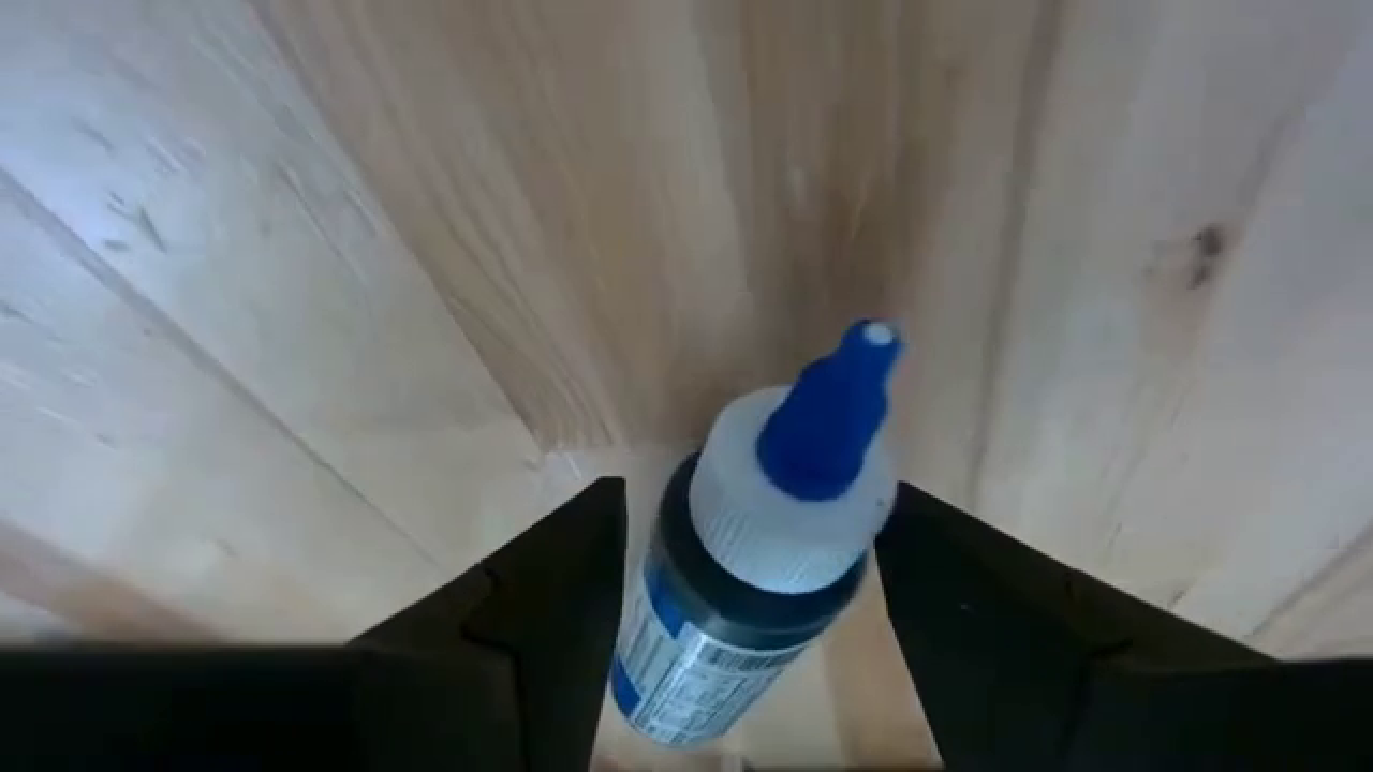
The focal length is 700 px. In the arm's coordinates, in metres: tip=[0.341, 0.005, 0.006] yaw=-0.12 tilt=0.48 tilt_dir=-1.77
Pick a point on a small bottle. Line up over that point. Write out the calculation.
Small bottle: at (751, 537)
Going straight down, the gripper lands at: (755, 509)
Offset right in the image ≈ -0.002 m
Offset up in the image ≈ 0.016 m (as if seen from straight overhead; perspective puts the point's pixel below the landing spot)
Image right, in the arm's axes = (cos(yaw), sin(yaw)) = (cos(-0.12), sin(-0.12)) = (0.993, -0.120)
Image up, in the arm's axes = (-sin(yaw), cos(yaw)) = (0.120, 0.993)
Move = offset right × image right + offset up × image up = -0.002 × (0.993, -0.120) + 0.016 × (0.120, 0.993) = (0.000, 0.016) m
Goal = tip + move = (0.341, 0.005) + (0.000, 0.016) = (0.341, 0.021) m
Length of the move = √(0.000² + 0.016²) = 0.016 m
Lined up already (within 0.02 m)? 0.016 < 0.02, so yes
